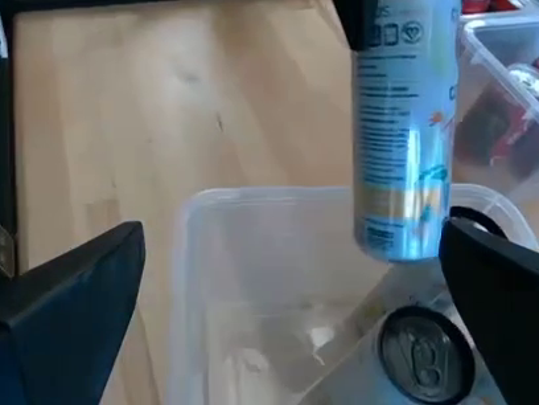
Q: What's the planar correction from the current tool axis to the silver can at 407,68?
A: 6.3 centimetres right, then 2.8 centimetres up
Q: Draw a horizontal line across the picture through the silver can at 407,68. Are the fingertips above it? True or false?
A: False
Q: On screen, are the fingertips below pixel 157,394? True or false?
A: False
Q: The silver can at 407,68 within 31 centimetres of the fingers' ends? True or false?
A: True
